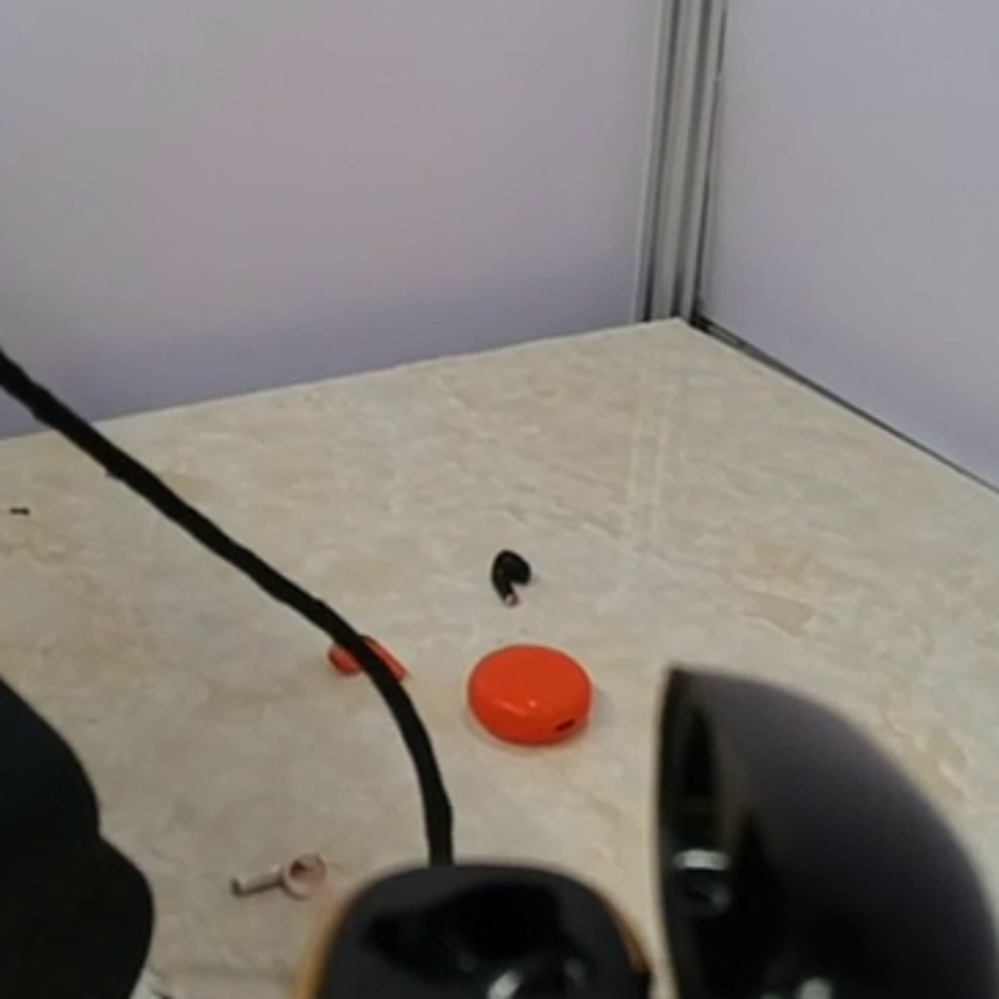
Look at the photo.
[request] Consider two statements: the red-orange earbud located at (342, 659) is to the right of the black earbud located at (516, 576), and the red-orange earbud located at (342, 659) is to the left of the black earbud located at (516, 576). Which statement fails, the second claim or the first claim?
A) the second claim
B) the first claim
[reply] B
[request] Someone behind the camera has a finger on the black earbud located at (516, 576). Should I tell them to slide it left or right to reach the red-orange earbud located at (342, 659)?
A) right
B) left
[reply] B
